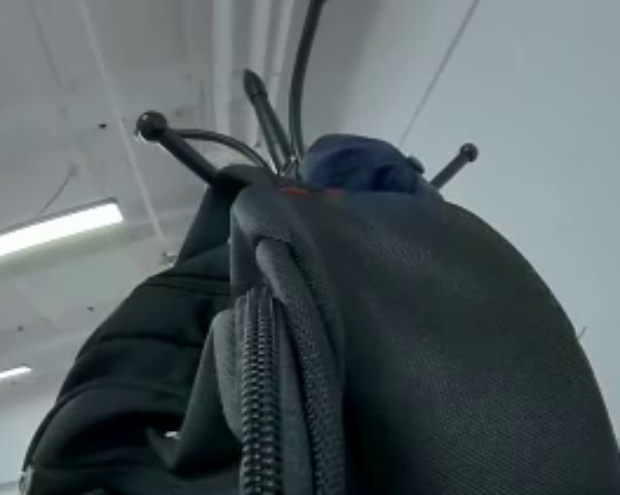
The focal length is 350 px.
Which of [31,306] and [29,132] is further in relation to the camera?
[31,306]

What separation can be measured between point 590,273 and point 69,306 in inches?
188.38

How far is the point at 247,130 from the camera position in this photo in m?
1.878

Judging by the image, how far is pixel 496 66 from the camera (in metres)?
0.921

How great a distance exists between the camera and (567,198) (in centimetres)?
79.4

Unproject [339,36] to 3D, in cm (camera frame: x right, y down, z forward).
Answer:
(14.9, -104.7, 169.9)

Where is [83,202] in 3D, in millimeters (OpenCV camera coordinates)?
(-1960, -462, 2819)

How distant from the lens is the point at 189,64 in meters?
2.311

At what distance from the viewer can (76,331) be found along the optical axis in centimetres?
422.9

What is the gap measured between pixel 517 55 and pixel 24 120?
109.13 inches

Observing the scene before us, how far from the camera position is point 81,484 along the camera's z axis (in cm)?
13.9

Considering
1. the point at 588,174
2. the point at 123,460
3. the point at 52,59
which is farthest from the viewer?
the point at 52,59

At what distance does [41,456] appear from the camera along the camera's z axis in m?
0.140

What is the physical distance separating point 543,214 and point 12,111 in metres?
2.931

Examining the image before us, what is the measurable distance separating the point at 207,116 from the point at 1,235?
4.919 ft

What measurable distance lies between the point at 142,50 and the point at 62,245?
2.029 m

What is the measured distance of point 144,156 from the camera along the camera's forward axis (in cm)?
273.0

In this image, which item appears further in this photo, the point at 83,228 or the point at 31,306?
the point at 31,306

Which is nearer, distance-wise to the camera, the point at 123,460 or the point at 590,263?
the point at 123,460

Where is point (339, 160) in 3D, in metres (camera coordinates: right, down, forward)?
(0.022, -0.066, 0.271)

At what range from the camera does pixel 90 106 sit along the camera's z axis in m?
2.217

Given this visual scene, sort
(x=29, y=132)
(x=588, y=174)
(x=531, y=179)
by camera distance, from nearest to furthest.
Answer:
1. (x=588, y=174)
2. (x=531, y=179)
3. (x=29, y=132)

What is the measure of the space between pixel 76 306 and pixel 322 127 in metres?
3.696
